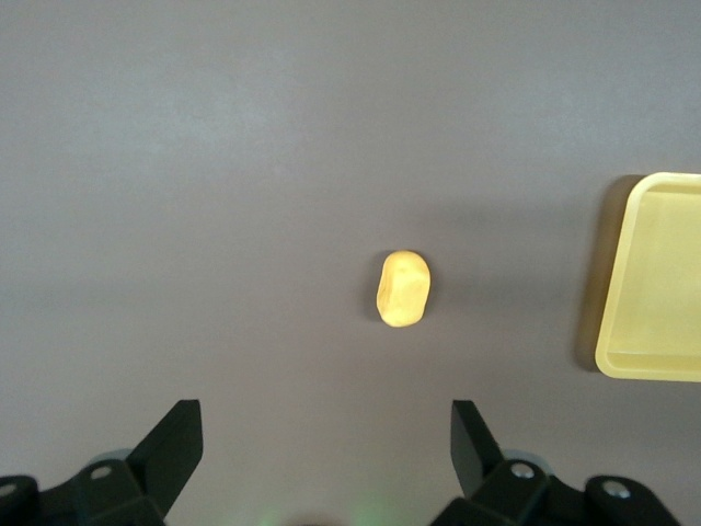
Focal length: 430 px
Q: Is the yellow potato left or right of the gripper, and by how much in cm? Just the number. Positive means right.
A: 6.9
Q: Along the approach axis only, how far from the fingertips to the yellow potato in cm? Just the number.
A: 32.2
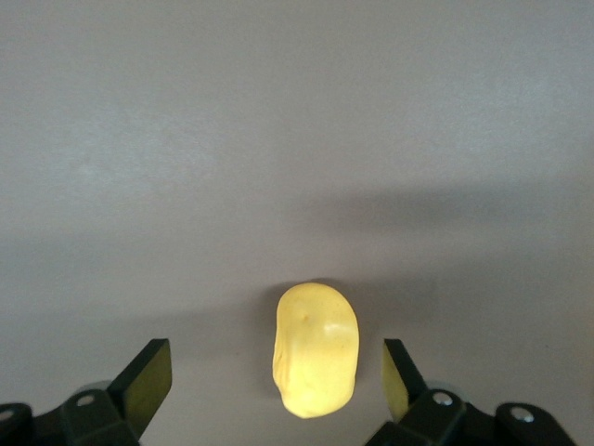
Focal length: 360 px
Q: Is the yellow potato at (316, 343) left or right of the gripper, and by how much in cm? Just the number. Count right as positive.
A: 2.1
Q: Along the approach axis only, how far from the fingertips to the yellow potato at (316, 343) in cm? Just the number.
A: 6.4
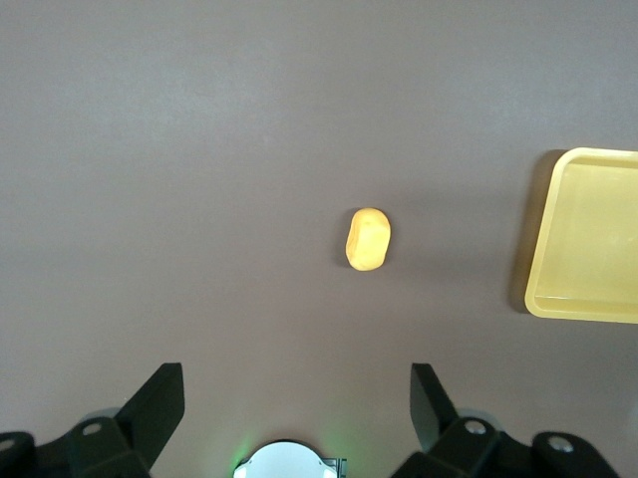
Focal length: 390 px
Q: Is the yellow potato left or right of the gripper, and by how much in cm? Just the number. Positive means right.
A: 7.6
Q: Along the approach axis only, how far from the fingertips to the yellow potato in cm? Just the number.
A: 38.3
